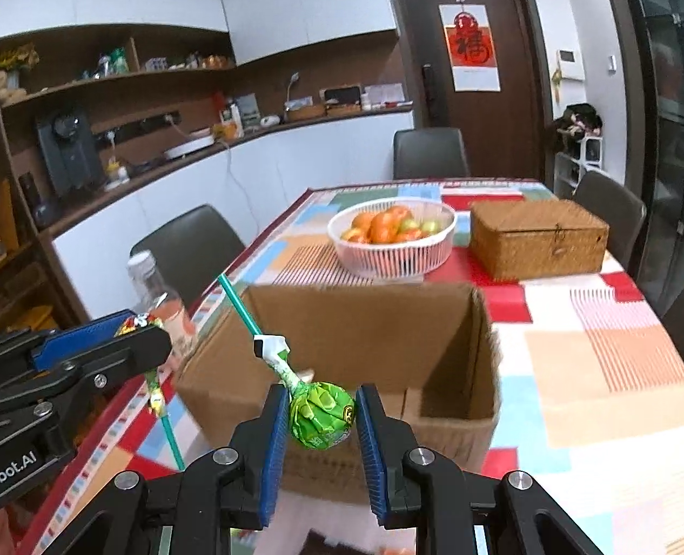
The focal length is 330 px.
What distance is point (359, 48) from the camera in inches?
71.34

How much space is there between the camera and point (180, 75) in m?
1.53

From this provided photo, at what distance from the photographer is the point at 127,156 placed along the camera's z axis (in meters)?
1.36

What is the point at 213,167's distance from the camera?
143.6cm

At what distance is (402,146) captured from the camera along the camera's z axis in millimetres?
1631

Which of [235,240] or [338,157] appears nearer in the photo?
[235,240]

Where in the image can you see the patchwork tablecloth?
(615,364)

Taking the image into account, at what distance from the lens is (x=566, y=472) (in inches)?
9.07

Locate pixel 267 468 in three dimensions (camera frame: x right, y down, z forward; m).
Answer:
(-0.018, 0.046, 0.070)

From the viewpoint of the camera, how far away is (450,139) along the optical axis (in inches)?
61.62

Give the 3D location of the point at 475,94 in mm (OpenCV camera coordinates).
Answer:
(946, -1297, 1954)

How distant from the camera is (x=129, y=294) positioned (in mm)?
980

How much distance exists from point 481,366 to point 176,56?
2.25m

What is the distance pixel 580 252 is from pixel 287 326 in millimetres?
514

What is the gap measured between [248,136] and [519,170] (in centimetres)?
189.5

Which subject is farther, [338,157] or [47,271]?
[338,157]

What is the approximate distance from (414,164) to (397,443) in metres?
1.69

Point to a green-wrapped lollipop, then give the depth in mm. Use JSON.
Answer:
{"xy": [321, 414], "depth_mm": 99}

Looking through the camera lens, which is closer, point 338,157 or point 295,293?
point 295,293
